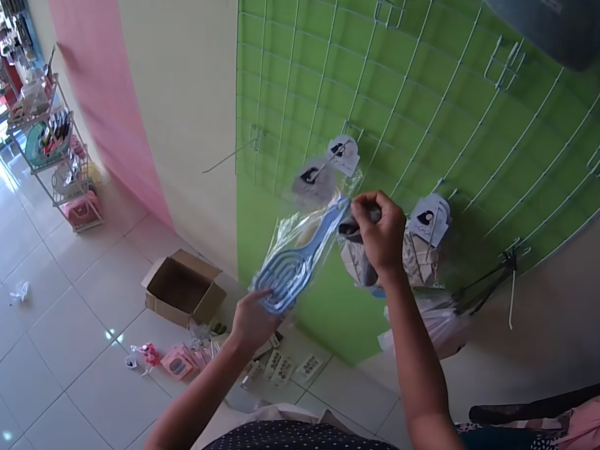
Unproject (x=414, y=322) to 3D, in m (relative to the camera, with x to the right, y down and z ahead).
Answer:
(0.146, 0.120, 0.348)

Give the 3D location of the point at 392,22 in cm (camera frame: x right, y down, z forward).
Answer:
(12.7, -25.0, 30.8)

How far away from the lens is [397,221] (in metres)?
0.374

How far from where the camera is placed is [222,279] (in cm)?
119.3

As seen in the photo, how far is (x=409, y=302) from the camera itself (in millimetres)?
358

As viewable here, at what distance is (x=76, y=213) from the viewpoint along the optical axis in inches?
50.07

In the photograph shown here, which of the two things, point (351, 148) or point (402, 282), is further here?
point (351, 148)

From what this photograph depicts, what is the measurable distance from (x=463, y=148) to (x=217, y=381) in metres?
0.476

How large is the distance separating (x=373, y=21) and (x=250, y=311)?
46.2 cm

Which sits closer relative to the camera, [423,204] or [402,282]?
[402,282]

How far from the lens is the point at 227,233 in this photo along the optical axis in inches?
45.34

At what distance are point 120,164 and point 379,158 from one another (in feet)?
4.331

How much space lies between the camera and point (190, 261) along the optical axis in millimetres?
1223

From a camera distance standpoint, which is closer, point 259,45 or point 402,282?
point 402,282

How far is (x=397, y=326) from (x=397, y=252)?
3.71 inches

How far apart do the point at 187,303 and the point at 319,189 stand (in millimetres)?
1167

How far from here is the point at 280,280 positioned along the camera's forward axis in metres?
0.477

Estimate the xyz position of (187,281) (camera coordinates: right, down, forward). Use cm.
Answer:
(-49.2, 25.2, 126.3)

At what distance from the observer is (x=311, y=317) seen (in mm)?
1244

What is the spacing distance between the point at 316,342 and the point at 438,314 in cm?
83.8

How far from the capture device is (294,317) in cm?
127.6
